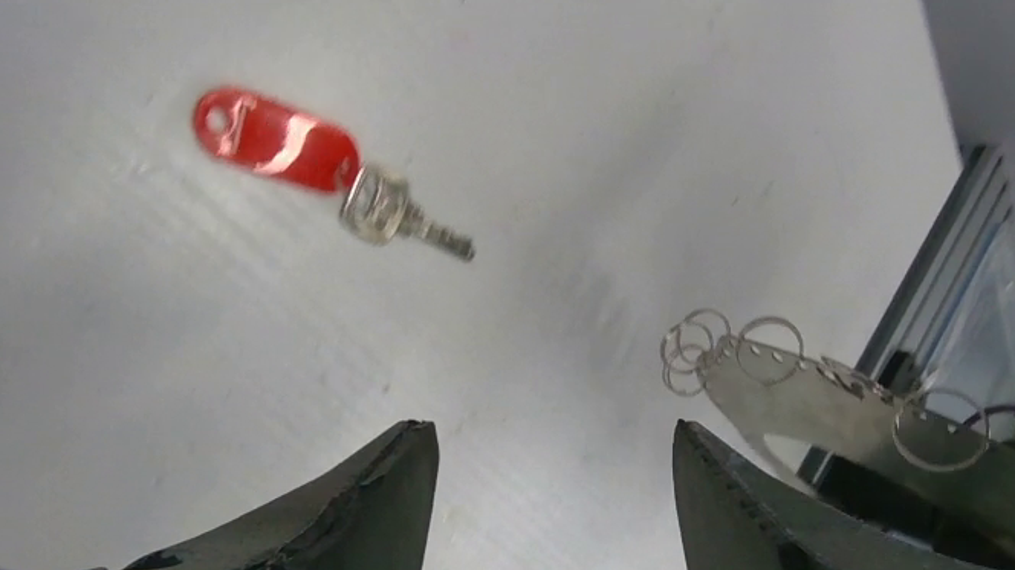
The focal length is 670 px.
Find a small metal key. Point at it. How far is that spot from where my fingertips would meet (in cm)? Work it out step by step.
Where the fingertips would meet: pixel (552, 432), depth ≈ 14.9 cm
Small metal key: pixel (381, 214), depth ≈ 22.7 cm
Forward = object depth - fingertip depth = 22.7 - 14.9 = 7.8 cm
Right of the fingertips ≈ -5.9 cm
Down from the fingertips ≈ -6.5 cm
Total distance = sqrt(forward^2 + right^2 + down^2) = sqrt(7.8^2 + (-5.9)^2 + (-6.5)^2) = 11.7 cm
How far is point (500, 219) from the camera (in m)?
0.257
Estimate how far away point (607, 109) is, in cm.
28.0
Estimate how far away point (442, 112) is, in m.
0.234
